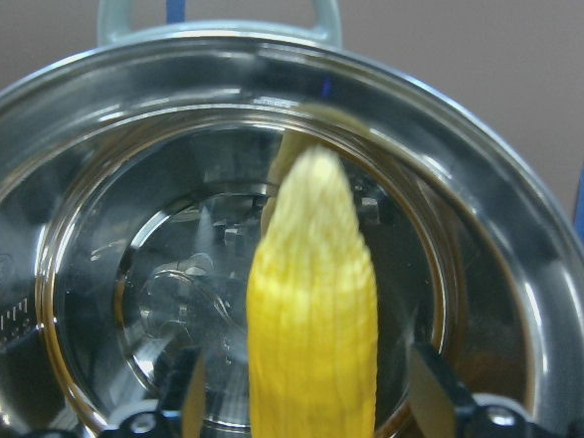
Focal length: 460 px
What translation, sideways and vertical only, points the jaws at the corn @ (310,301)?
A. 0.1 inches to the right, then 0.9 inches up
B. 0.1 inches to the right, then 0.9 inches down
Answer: A
